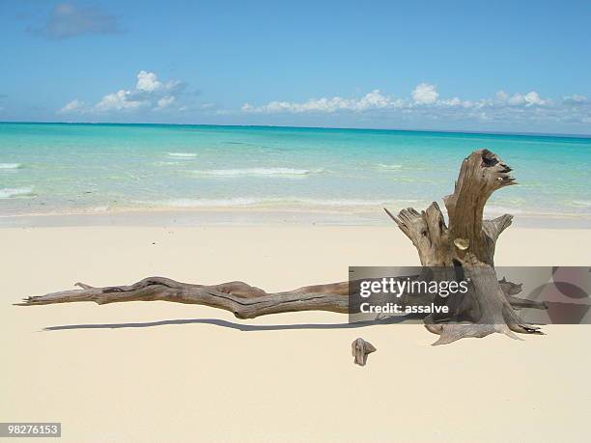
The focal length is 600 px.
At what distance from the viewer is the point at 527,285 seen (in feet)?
19.1

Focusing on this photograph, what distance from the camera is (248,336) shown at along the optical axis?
486cm

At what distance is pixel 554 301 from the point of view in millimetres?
5539

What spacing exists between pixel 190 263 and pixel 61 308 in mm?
2180

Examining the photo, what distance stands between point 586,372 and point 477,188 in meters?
1.50

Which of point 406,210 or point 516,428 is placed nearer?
point 516,428

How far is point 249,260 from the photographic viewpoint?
25.3ft

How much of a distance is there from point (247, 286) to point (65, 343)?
1.46 metres

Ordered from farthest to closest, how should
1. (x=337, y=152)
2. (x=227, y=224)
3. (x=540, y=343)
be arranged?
(x=337, y=152), (x=227, y=224), (x=540, y=343)

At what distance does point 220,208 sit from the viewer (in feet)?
44.4

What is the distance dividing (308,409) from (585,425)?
1.60m

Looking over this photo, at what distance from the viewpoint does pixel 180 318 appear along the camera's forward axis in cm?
532

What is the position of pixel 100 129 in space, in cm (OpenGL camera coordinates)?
(-2201, 1038, -6812)

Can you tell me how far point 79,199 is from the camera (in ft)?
47.5

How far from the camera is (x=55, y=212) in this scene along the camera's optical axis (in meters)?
12.4

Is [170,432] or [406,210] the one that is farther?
[406,210]

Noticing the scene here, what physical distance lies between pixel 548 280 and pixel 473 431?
3.19 m

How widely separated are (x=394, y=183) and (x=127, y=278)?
14.3 m

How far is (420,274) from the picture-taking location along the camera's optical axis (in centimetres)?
480

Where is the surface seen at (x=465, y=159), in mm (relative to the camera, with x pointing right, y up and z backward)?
(1245, 451, -4398)

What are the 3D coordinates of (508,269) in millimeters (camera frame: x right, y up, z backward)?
(2502, -567, -7078)

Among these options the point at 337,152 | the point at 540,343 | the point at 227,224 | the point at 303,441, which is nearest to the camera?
the point at 303,441

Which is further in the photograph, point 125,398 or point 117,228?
point 117,228
